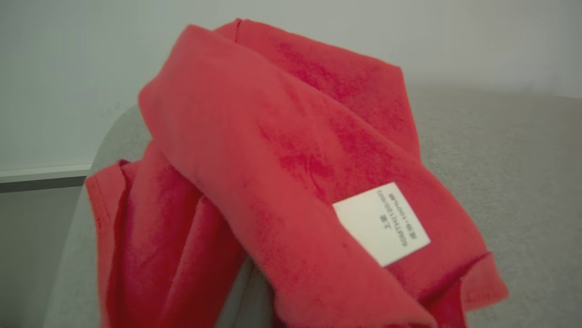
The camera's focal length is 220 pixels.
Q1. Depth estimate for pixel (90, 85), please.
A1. 0.317 m, roughly.

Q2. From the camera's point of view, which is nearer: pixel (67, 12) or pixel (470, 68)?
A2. Closer: pixel (67, 12)

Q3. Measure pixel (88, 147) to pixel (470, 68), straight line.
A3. Estimated: 0.721 m.

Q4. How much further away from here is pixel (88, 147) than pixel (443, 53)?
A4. It's 0.063 m deeper.

